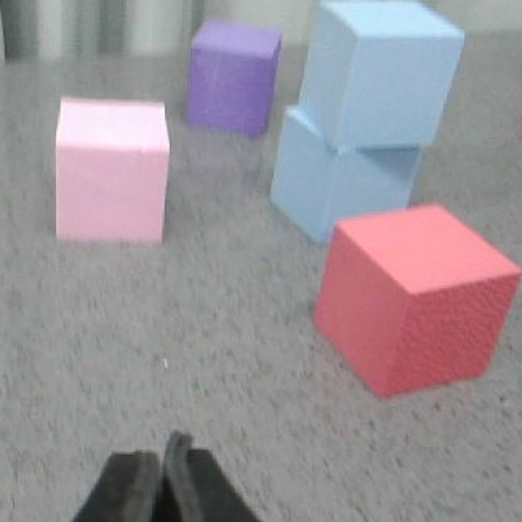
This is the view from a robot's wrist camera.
After the wrist spins the camera half a turn around its viewing axis, where would the block at (415, 300) be relative to the purple cube at (232, 64): right or left? Left
If someone wrongly assumed the purple cube at (232, 64) and the block at (415, 300) were equally far from the camera, would they overestimate or underestimate how big the purple cube at (232, 64) is compared with the block at (415, 300)? Underestimate
Is it correct to say that the purple cube at (232, 64) sits nearer to the camera than the block at (415, 300)? No
To swap the places of the block at (415, 300) and the purple cube at (232, 64), which way in the image must the purple cube at (232, 64) move, left or right? Right
